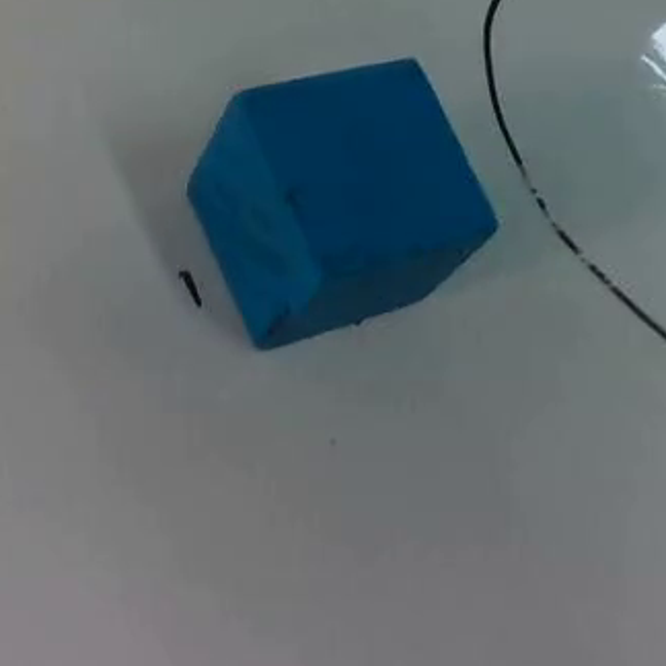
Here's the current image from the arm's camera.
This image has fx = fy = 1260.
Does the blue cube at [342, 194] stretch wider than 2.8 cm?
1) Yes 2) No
1
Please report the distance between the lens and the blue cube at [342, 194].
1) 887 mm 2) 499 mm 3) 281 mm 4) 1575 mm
3
